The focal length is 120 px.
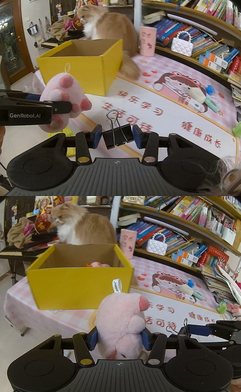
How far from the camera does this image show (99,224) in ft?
1.539

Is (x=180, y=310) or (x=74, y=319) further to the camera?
(x=180, y=310)

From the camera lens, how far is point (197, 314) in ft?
1.117

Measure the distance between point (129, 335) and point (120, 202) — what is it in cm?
73.3

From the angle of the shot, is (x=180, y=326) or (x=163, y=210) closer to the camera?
(x=180, y=326)

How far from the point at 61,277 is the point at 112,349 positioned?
17.7cm

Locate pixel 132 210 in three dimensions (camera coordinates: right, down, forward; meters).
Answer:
(0.080, -0.561, 0.625)

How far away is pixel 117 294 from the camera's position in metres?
0.143

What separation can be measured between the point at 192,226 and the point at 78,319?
0.828m

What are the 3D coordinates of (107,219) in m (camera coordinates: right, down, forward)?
(-0.066, -0.381, 0.497)

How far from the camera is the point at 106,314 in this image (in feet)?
0.416

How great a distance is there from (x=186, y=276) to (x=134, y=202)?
541 mm

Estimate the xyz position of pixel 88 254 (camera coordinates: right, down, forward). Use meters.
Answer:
(-0.117, -0.147, 0.397)

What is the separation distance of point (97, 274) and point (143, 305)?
0.133 metres

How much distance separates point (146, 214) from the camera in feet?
2.032

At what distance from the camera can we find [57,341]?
0.077 m

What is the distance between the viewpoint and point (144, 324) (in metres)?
0.126

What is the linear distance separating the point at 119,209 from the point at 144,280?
500mm

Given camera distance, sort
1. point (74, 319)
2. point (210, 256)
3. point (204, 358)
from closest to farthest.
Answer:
point (204, 358) < point (74, 319) < point (210, 256)

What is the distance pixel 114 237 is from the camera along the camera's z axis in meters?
0.529

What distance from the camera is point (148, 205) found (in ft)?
1.801

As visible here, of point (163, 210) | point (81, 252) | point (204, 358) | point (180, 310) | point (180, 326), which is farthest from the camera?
point (163, 210)
